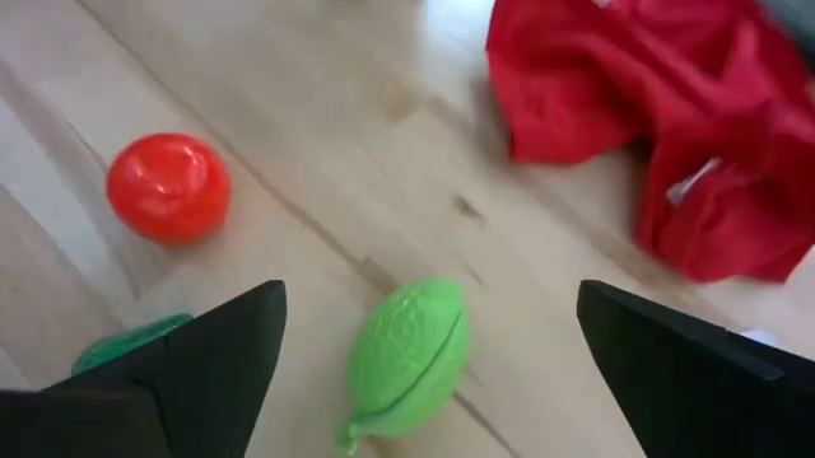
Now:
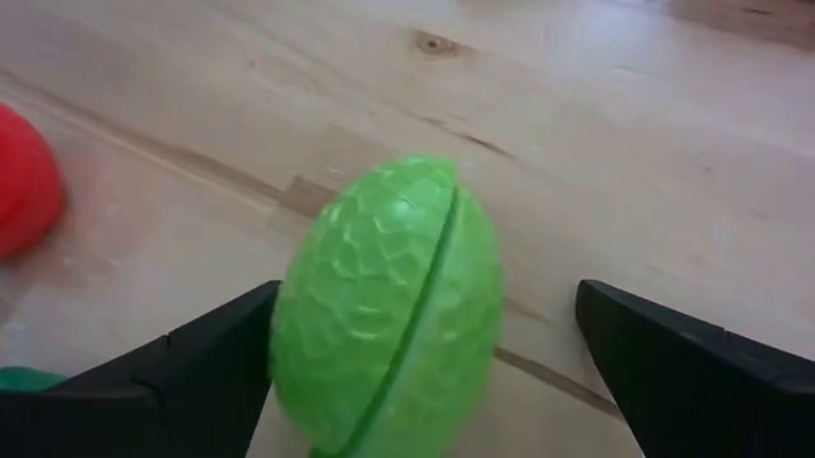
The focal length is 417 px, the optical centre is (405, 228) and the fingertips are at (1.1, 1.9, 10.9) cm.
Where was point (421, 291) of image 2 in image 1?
[437, 351]
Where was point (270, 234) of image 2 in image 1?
[342, 284]
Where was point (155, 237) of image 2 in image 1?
[272, 259]
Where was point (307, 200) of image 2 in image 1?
[370, 272]
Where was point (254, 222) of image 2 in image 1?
[335, 272]
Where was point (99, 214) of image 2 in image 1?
[240, 233]
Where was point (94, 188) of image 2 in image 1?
[241, 215]
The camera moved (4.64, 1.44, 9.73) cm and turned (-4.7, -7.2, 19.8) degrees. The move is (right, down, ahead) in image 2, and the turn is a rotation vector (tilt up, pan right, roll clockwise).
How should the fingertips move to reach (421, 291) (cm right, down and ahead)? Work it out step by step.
In image 1: (437, 351)
Lens distortion: small
Without the rotation = (437, 351) rotated by (4.7, 7.2, -19.8) degrees = (523, 291)
Shift in x = 523 - 421 = 102 px
Pixels from centre = 523 - 405 = 118 px
Depth = (focal length × move right - pixels from centre × move ahead) / shift = (417 × 4.64 - 118 × 9.73) / 102 = (1934.88 - 1148.14) / 102 = 786.74 / 102 = 7.7 cm
Right of the camera = (x - centre x) × depth / focal length = (421 - 405) × 7.7 / 417 = 0.3 cm
Down from the camera = (y - centre y) × depth / focal length = (291 - 228) × 7.7 / 417 = 1.2 cm
Offset = (right, down, depth) - fingertips = (0.3, 1.2, 7.7) - (1.1, 1.9, 10.9) = (-0.8, -0.7, -3.2) cm
Between the fingers? maybe
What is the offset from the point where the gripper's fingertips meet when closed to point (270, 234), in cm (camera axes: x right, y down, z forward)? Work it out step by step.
In image 1: (342, 284)
Lens distortion: small
Without the rotation = (342, 284) rotated by (4.7, 7.2, -19.8) degrees = (411, 259)
Shift in x = 411 - 270 = 141 px
Pixels from centre = 411 - 405 = 6 px
Depth = (focal length × move right - pixels from centre × move ahead) / shift = (417 × 4.64 - 6 × 9.73) / 141 = (1934.88 - 58.38) / 141 = 1876.5 / 141 = 13.3 cm
Right of the camera = (x - centre x) × depth / focal length = (270 - 405) × 13.3 / 417 = -4.3 cm
Down from the camera = (y - centre y) × depth / focal length = (234 - 228) × 13.3 / 417 = 0.2 cm
Offset = (right, down, depth) - fingertips = (-4.3, 0.2, 13.3) - (1.1, 1.9, 10.9) = (-5.4, -1.7, 2.4) cm
Between the fingers? no
